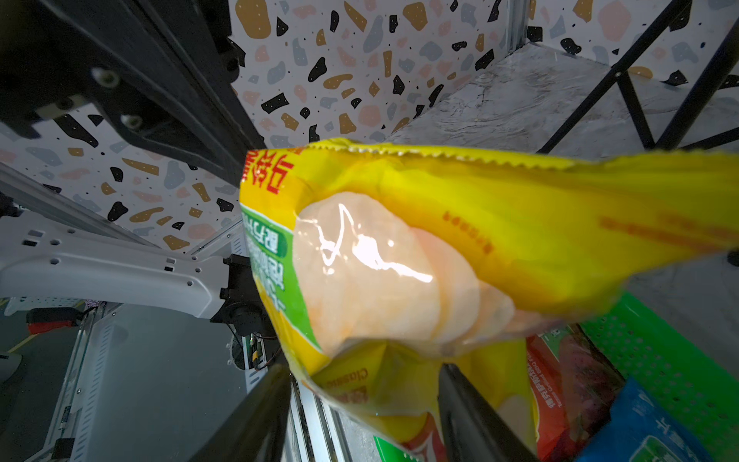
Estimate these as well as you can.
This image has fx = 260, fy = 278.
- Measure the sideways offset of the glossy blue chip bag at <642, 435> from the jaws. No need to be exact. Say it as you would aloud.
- Twenty-two centimetres to the right
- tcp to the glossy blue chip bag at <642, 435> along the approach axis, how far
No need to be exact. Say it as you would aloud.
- Five centimetres
